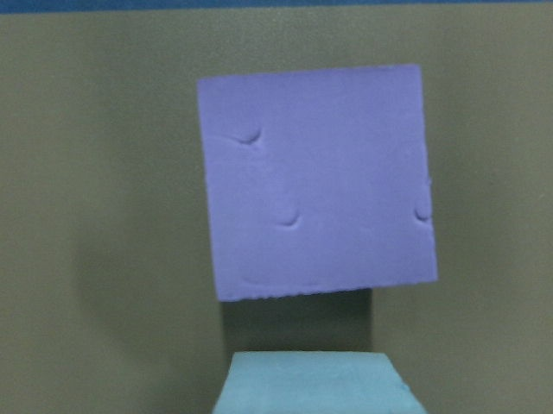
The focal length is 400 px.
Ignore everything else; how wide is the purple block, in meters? 0.060
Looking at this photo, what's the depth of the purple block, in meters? 0.108
